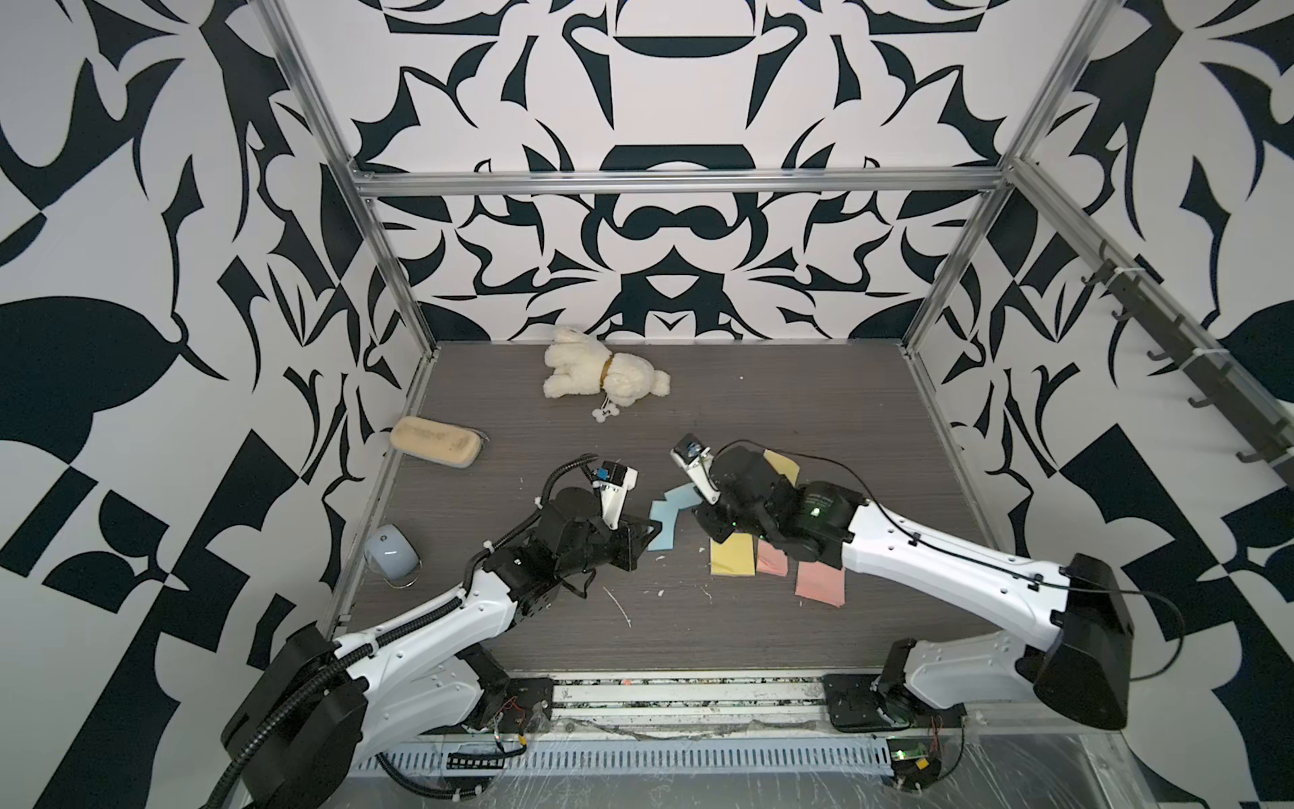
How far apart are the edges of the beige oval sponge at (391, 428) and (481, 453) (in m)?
0.189
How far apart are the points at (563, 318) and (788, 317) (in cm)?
53.8
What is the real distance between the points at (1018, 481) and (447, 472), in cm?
106.7
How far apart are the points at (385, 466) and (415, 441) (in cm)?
12.9
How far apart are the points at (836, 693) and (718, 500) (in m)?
0.364
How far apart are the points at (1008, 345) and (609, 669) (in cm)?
91.9
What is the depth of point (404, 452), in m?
1.035
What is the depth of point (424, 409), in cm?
111.1
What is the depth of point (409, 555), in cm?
82.8
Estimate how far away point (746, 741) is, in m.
0.729
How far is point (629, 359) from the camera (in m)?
1.071
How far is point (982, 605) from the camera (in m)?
0.458
